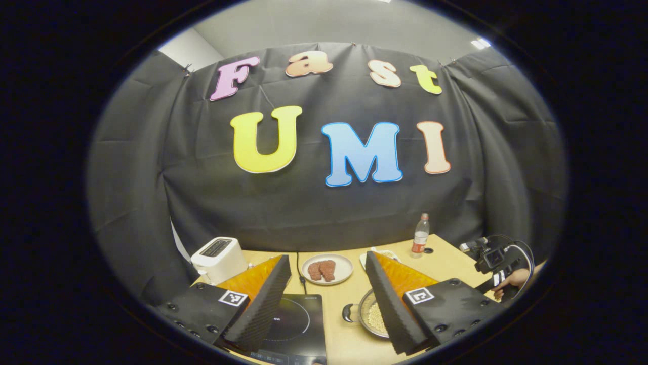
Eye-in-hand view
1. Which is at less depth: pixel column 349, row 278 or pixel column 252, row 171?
pixel column 349, row 278
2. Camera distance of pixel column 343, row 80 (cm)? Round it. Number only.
65
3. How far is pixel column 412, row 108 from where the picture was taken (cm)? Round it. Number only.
67
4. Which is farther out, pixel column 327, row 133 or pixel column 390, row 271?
pixel column 327, row 133
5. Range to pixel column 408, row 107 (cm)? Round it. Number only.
67
